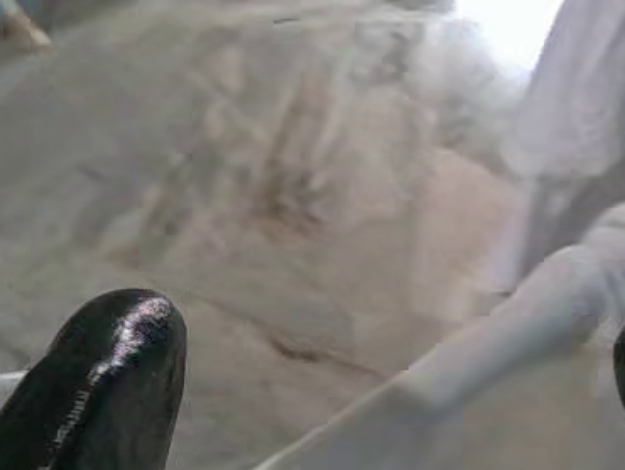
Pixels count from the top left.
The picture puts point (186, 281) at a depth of one hundred seven centimetres.
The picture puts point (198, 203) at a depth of one hundred twenty centimetres.
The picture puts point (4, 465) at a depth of six centimetres.
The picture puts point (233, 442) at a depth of eighty-eight centimetres.
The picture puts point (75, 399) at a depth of seven centimetres.
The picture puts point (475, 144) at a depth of one hundred twenty-two centimetres.
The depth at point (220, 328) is one hundred centimetres.
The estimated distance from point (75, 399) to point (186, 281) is one hundred two centimetres.
